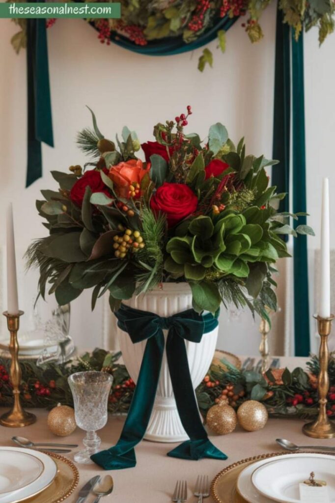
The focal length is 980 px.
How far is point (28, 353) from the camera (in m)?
2.415
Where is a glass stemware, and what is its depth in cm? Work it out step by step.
Position in the image: (90, 407)
Endpoints: (87, 463), (91, 372)
Span in pixels = √((91 − 87)² + (463 − 372)²) = 91 px
Real span ≈ 16.0 cm
Depth = focal length × real span ÷ span in pixels = 980 × 16.0 ÷ 91 = 172.3 cm
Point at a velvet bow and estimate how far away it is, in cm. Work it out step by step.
Position in the image: (150, 384)
Endpoints: (133, 465), (169, 316)
Span in pixels = √((169 − 133)² + (465 − 316)²) = 153 px
Real span ≈ 27.3 cm
Depth = focal length × real span ÷ span in pixels = 980 × 27.3 ÷ 153 = 174.9 cm
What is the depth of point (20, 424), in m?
1.859
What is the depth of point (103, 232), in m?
1.745
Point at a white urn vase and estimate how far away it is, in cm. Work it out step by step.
Position in the image: (195, 358)
Endpoints: (167, 283), (168, 441)
Span in pixels = √((168 − 167)² + (441 − 283)²) = 158 px
Real span ≈ 28.7 cm
Depth = focal length × real span ÷ span in pixels = 980 × 28.7 ÷ 158 = 178.0 cm
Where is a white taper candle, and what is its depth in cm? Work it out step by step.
Position in the image: (325, 253)
Endpoints: (324, 317), (325, 178)
Span in pixels = √((325 − 324)² + (317 − 178)²) = 139 px
Real span ≈ 25.6 cm
Depth = focal length × real span ÷ span in pixels = 980 × 25.6 ÷ 139 = 180.5 cm
